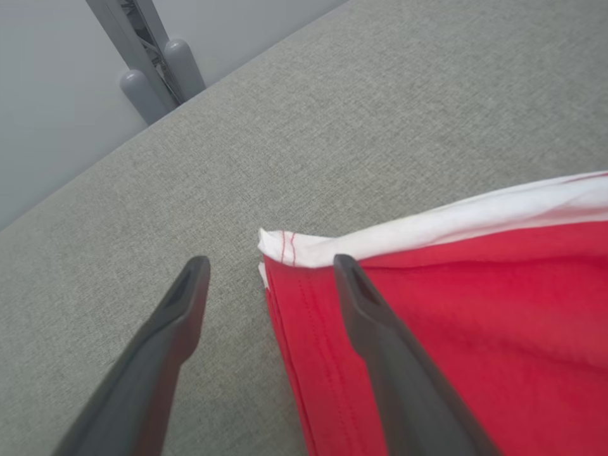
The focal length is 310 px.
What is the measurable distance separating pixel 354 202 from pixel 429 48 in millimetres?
127

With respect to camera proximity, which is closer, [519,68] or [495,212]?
[495,212]

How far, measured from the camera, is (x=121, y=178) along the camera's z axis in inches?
7.31

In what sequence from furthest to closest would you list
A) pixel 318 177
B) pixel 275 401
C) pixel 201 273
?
pixel 318 177, pixel 275 401, pixel 201 273

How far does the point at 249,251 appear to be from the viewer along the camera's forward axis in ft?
0.524

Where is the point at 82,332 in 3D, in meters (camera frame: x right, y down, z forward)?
(-0.114, 0.054, 0.147)

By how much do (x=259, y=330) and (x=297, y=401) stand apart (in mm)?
35

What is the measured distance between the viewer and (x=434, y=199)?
6.59 inches

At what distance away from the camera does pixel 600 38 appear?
216mm

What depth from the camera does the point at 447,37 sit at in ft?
0.709

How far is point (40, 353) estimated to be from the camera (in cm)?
14.3

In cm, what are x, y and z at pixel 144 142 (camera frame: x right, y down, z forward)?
(-10.4, -5.6, 19.7)

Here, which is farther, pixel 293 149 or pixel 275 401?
pixel 293 149

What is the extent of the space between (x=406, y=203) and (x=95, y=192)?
0.605 feet

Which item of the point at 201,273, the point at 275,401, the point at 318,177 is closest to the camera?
the point at 201,273

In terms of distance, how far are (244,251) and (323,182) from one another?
0.058m

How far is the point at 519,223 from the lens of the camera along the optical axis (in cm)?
13.6

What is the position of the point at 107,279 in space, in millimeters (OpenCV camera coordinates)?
(-106, 28, 158)

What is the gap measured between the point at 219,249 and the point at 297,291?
48 mm

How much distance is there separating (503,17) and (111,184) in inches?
11.29

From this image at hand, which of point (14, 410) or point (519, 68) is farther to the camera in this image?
point (519, 68)

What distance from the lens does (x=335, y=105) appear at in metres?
0.196

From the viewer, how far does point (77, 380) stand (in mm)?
137
